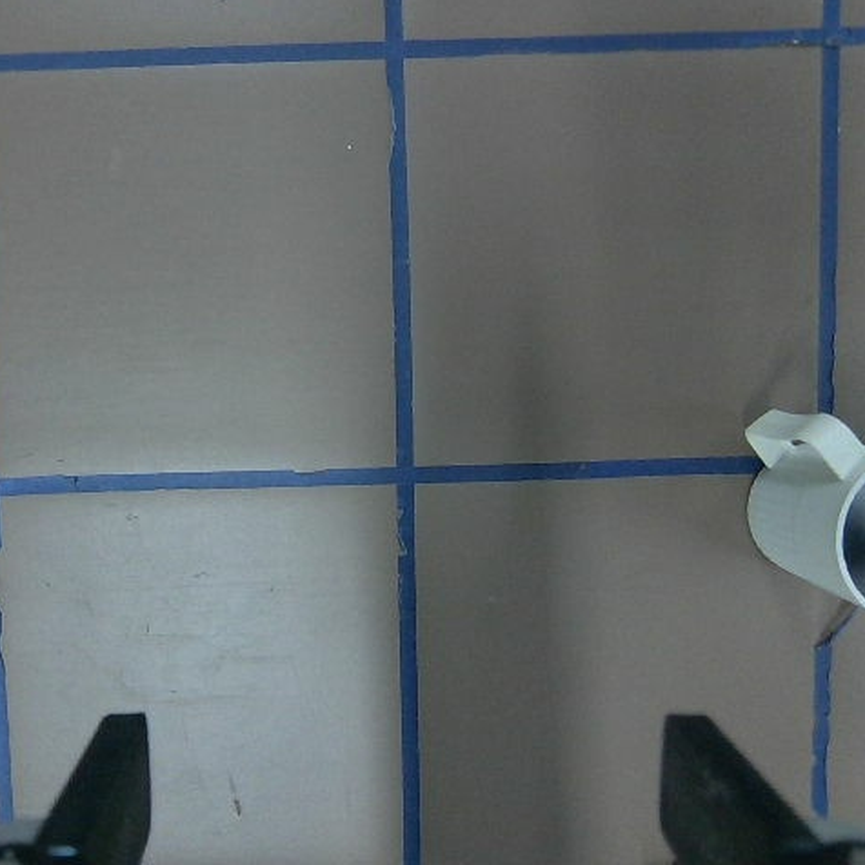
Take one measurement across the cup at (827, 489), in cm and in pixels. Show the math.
Actual size ≈ 8.7 cm
Opposite edges: (827, 415), (827, 591)
Size in pixels = 591 - 415 = 176 px
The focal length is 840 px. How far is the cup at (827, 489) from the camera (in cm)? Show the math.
Depth = focal length * actual size / size in pixels = 840 * 8.7 / 176 = 41.5 cm
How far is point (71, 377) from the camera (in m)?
0.481
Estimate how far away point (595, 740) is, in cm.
49.2
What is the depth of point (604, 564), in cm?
48.5
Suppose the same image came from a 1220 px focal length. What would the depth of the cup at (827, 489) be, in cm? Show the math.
Depth = focal length * actual size / size in pixels = 1220 * 8.7 / 176 = 60.3 cm
